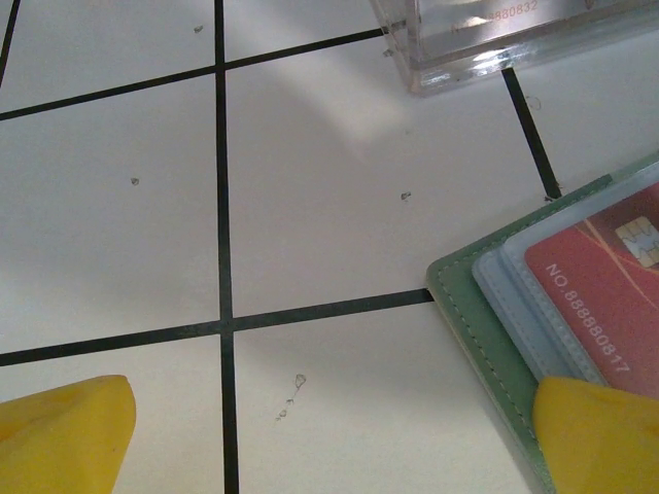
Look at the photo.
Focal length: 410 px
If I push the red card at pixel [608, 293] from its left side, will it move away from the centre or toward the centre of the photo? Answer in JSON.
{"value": "away from the centre"}
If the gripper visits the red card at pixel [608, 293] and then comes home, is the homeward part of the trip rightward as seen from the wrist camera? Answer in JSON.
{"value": "no"}
